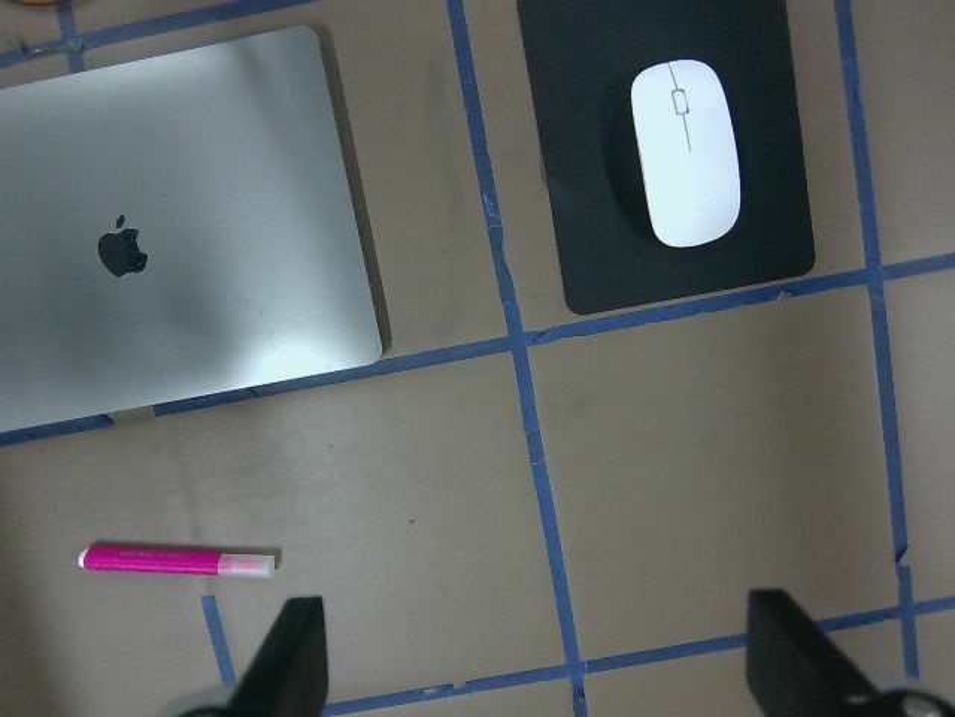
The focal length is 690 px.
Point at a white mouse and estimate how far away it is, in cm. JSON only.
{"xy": [678, 97], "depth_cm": 41.7}
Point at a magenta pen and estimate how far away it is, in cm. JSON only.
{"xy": [111, 559], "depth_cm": 47.8}
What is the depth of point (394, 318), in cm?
45.9
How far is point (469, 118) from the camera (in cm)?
43.9
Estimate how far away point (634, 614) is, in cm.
49.1
